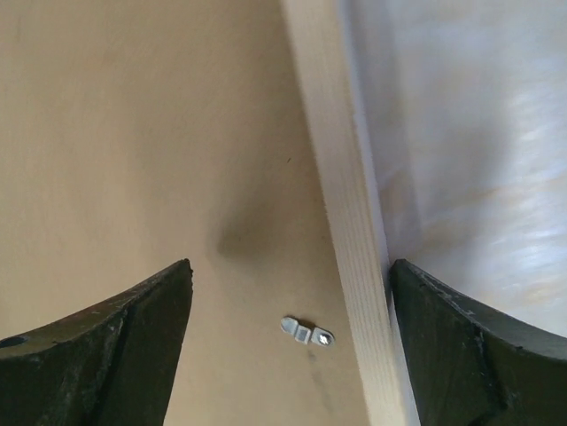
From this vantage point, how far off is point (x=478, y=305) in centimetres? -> From the viewpoint of this photo, point (x=478, y=305) is 9.7 cm away.
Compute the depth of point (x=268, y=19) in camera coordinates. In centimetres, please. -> Relative to the camera, point (x=268, y=19) sits at a depth of 13.5 cm.
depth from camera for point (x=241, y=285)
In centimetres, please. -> Point (x=241, y=285) lies at roughly 17.3 cm from the camera.
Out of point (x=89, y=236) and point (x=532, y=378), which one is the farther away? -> Of point (x=89, y=236) and point (x=532, y=378), the one with the larger depth is point (x=89, y=236).
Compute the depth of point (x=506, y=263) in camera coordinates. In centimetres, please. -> Relative to the camera, point (x=506, y=263) sits at a depth of 13.5 cm.
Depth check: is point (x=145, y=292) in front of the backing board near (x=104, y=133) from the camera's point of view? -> Yes.
